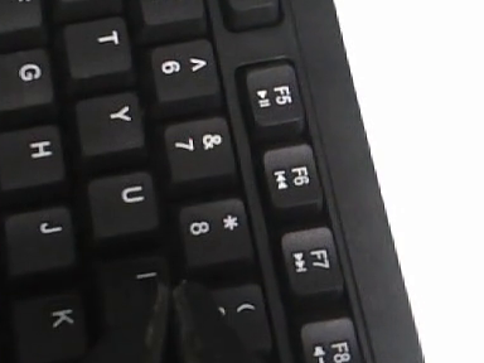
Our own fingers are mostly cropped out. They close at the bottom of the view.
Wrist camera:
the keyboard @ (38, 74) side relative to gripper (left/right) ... Left
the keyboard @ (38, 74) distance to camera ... 14.4 cm
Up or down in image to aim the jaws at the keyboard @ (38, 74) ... Up
